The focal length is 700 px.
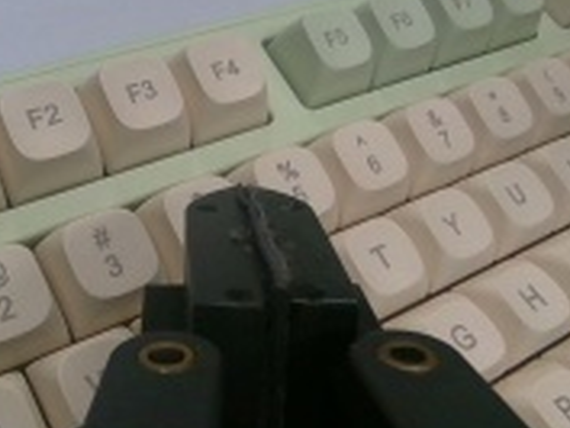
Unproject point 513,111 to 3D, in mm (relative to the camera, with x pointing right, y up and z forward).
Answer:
(48, 22, 162)

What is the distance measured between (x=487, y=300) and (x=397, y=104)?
48 millimetres

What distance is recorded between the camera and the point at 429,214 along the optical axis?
141 mm

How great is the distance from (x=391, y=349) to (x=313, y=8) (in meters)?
0.108

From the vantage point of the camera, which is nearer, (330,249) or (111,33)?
(330,249)

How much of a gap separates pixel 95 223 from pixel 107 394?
0.051 m

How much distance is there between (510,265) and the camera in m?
0.145

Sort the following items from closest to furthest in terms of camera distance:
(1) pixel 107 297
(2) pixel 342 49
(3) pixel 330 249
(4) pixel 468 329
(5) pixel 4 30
(3) pixel 330 249 < (1) pixel 107 297 < (4) pixel 468 329 < (2) pixel 342 49 < (5) pixel 4 30

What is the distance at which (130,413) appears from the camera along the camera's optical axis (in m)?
0.063

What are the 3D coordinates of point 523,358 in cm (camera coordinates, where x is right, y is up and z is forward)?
(4.3, -2.7, 13.7)

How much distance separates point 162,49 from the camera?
5.39 inches

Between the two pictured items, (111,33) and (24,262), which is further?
(111,33)

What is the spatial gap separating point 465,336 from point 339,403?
0.195 feet

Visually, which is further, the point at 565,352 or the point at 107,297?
the point at 565,352

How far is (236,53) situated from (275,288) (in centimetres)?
7.2

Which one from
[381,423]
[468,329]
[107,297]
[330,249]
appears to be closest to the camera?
[381,423]

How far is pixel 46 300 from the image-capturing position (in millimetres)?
102

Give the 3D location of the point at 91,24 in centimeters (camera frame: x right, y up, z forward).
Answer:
(-5.3, 5.2, 18.7)

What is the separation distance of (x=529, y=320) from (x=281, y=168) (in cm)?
5.3

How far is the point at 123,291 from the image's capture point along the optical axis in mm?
108

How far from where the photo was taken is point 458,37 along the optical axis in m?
0.169

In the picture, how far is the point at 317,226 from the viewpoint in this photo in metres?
0.090

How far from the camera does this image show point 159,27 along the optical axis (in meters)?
0.195
